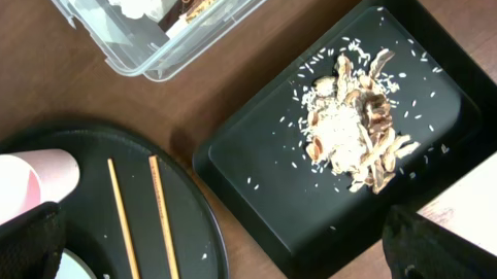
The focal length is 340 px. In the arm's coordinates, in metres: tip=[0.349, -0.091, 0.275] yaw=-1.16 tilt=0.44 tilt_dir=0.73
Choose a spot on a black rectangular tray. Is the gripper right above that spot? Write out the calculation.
Black rectangular tray: at (312, 222)
Going straight down, the gripper lands at: (260, 127)
Gap right in the picture ≈ 0.059 m
Gap up in the picture ≈ -0.105 m
Picture right, in the arm's axes = (cos(yaw), sin(yaw)) = (cos(-1.16), sin(-1.16)) = (0.399, -0.917)
Picture up, in the arm's axes = (-sin(yaw), cos(yaw)) = (0.917, 0.399)
Move = gap right × picture right + gap up × picture up = 0.059 × (0.399, -0.917) + (-0.105) × (0.917, 0.399) = (-0.073, -0.096) m
Target = tip + move = (0.349, -0.091) + (-0.073, -0.096) = (0.276, -0.187) m
Length of the move = √((-0.073)² + (-0.096)²) = 0.121 m
Lined up (within 0.02 m)? 0.121 ≥ 0.02, so no
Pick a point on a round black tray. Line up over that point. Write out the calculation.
Round black tray: at (97, 141)
Going straight down, the gripper lands at: (260, 127)
Gap right in the picture ≈ -0.193 m
Gap up in the picture ≈ -0.020 m
Picture right, in the arm's axes = (cos(yaw), sin(yaw)) = (cos(-1.16), sin(-1.16)) = (0.399, -0.917)
Picture up, in the arm's axes = (-sin(yaw), cos(yaw)) = (0.917, 0.399)
Move = gap right × picture right + gap up × picture up = -0.193 × (0.399, -0.917) + (-0.020) × (0.917, 0.399) = (-0.095, 0.169) m
Target = tip + move = (0.349, -0.091) + (-0.095, 0.169) = (0.254, 0.078) m
Length of the move = √((-0.095)² + 0.169²) = 0.194 m
Lined up already (within 0.02 m)? 0.194 ≥ 0.02, so no
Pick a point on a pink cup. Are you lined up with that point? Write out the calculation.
Pink cup: at (26, 178)
Going straight down, the gripper lands at: (260, 127)
Gap right in the picture ≈ -0.240 m
Gap up in the picture ≈ -0.053 m
Picture right, in the arm's axes = (cos(yaw), sin(yaw)) = (cos(-1.16), sin(-1.16)) = (0.399, -0.917)
Picture up, in the arm's axes = (-sin(yaw), cos(yaw)) = (0.917, 0.399)
Move = gap right × picture right + gap up × picture up = -0.240 × (0.399, -0.917) + (-0.053) × (0.917, 0.399) = (-0.144, 0.199) m
Target = tip + move = (0.349, -0.091) + (-0.144, 0.199) = (0.205, 0.108) m
Length of the move = √((-0.144)² + 0.199²) = 0.246 m
Lined up (within 0.02 m)? 0.246 ≥ 0.02, so no
